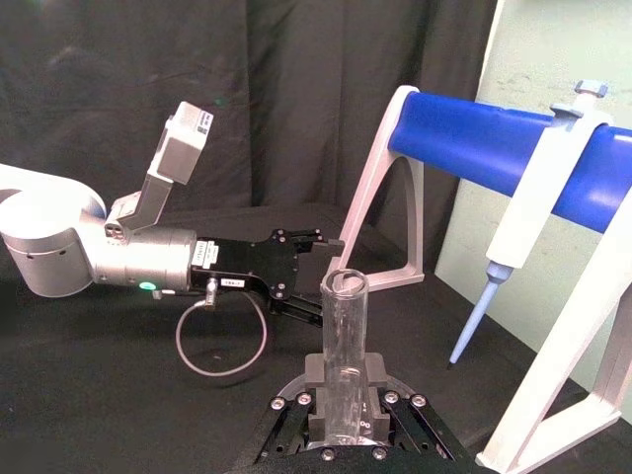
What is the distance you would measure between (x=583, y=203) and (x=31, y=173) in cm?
46.1

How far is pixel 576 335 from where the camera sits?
0.26m

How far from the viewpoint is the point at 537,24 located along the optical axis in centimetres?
70.8

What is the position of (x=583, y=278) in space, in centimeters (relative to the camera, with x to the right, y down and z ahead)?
(18.0, 2.8, 25.9)

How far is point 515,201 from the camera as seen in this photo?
0.28 meters

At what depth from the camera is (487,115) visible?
1.160 ft

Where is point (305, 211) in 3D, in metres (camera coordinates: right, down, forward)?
(-0.020, -0.055, 0.815)

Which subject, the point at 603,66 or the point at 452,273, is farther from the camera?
the point at 452,273

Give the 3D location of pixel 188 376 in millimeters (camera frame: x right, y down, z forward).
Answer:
(-126, 138, 385)

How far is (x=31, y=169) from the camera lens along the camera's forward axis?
0.66 meters

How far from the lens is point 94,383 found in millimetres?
367

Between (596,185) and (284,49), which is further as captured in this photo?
(284,49)

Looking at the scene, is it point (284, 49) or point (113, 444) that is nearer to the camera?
point (113, 444)

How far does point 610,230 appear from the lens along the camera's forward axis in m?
0.25

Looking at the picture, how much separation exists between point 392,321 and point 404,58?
550 millimetres

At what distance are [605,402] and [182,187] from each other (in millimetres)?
706

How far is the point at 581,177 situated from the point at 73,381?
0.47 m

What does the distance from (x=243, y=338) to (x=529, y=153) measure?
13.36 inches

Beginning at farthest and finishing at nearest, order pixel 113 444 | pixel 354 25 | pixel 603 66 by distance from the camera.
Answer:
pixel 354 25 > pixel 603 66 > pixel 113 444

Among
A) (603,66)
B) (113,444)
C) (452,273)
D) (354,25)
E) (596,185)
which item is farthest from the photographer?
(452,273)

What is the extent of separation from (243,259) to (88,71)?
48.9cm

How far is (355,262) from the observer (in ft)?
2.10

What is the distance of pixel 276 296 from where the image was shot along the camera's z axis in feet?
1.13
